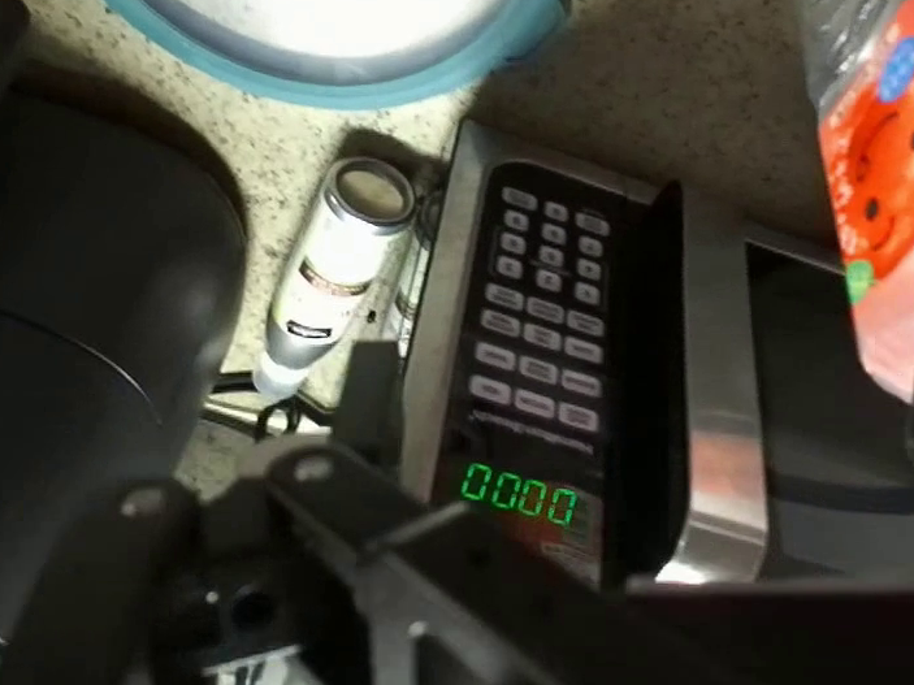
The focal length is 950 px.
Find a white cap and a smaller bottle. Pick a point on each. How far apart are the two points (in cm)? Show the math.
White cap: at (276, 377), depth ≈ 65.0 cm
Smaller bottle: at (368, 199), depth ≈ 53.0 cm
Offset across the image ≈ 13.6 cm
Depth offset = 65.0 - 53.0 = 12.0 cm
Distance = √(offset across the image² + depth offset²) = √(13.6² + 12.0²) = 18.1 cm
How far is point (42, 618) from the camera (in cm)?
9.0
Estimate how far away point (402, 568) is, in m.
0.090
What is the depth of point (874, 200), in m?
0.266
